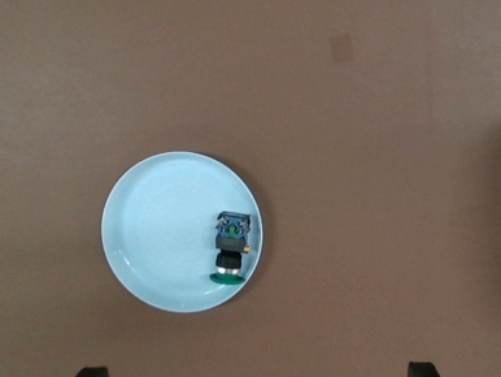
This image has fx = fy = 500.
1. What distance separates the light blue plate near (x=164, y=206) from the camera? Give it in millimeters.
583 millimeters.
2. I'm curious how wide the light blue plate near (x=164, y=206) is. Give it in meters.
0.183 meters.
